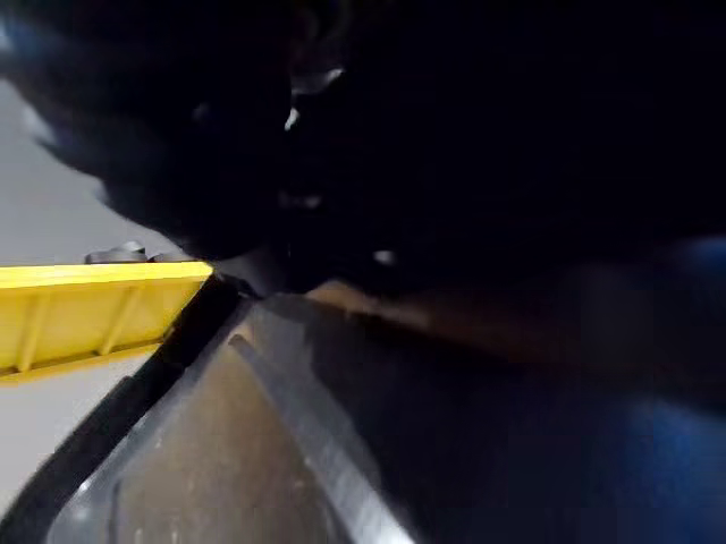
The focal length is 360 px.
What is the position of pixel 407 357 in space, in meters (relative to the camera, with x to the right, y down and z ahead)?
(0.015, 0.017, 0.089)

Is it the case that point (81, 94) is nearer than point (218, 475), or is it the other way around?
point (81, 94)

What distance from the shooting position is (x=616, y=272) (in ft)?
0.214

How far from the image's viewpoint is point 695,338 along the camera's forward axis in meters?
0.063

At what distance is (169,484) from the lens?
0.439 ft

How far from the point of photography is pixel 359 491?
0.082 m

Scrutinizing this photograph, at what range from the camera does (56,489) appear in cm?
19.7

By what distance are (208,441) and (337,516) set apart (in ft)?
0.217

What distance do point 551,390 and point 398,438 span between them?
0.109 feet

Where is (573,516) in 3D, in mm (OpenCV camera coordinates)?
(36, 36, 56)

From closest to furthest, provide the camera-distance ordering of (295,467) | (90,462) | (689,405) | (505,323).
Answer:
(689,405) < (505,323) < (295,467) < (90,462)

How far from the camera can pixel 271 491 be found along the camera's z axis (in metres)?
0.101

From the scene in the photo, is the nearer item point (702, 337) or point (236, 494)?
point (702, 337)

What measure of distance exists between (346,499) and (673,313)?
0.246 feet

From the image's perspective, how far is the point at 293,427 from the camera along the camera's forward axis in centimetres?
10.7

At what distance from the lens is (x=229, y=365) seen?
0.143 m

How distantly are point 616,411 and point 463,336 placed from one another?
30 millimetres

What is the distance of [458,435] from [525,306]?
1.17 inches

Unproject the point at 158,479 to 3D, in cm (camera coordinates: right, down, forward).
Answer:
(-7.2, 7.4, 13.8)

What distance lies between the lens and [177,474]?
0.133 meters

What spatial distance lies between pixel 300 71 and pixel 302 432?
89 mm

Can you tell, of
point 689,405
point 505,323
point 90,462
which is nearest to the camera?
point 689,405

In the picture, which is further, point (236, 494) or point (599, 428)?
point (236, 494)
